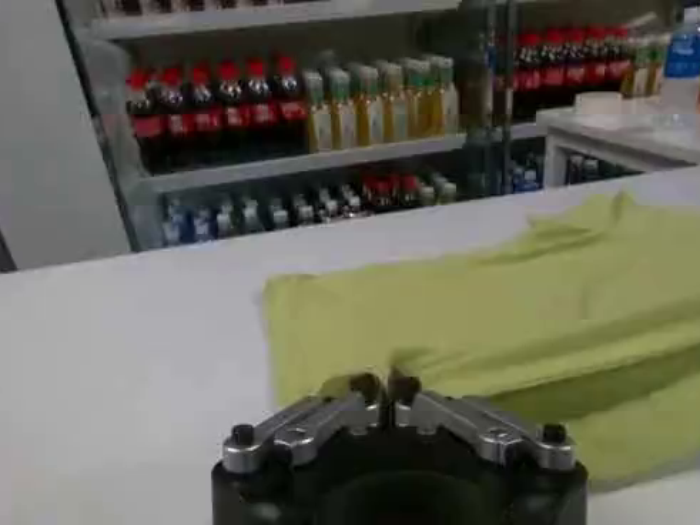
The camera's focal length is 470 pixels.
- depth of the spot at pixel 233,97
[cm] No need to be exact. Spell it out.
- One hundred sixteen centimetres
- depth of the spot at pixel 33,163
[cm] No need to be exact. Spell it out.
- One hundred sixty-five centimetres
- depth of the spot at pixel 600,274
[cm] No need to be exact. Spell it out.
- Forty centimetres
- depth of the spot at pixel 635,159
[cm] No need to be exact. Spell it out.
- Ninety centimetres
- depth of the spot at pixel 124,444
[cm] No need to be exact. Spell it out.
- Twenty-eight centimetres
